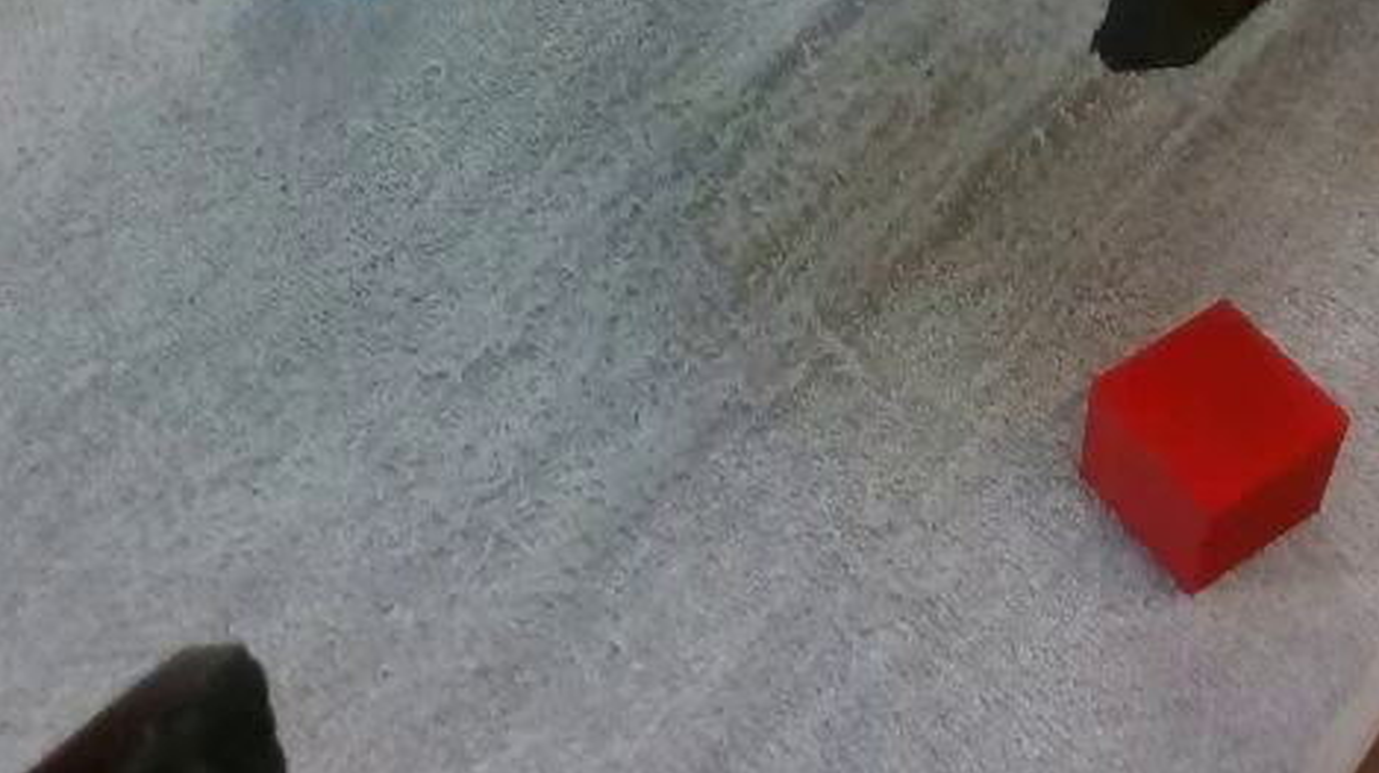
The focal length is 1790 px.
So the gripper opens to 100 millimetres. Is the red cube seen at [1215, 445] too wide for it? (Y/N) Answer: N
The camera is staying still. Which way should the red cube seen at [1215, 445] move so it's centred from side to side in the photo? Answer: Left
